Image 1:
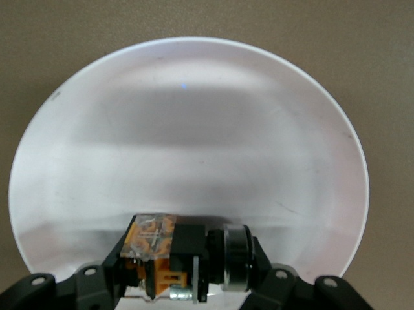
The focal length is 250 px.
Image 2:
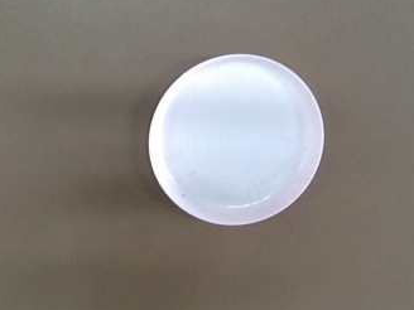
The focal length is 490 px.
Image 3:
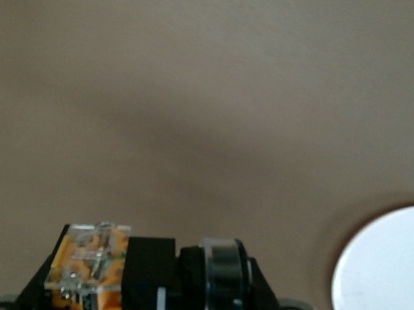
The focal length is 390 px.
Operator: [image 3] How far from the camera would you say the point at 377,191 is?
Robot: Its depth is about 415 millimeters.
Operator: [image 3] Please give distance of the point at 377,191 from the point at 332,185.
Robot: The distance is about 46 millimeters.
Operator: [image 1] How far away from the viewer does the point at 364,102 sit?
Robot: I'd estimate 136 millimeters.
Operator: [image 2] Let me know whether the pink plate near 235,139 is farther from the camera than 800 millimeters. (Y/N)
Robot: N
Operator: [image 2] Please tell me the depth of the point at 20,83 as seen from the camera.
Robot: About 495 millimeters.
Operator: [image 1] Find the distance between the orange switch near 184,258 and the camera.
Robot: Maybe 118 millimeters.
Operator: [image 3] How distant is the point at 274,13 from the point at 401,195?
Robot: It's about 230 millimeters.
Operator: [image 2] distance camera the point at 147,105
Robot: Roughly 515 millimeters.
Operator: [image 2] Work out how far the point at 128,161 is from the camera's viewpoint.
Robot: About 529 millimeters from the camera.
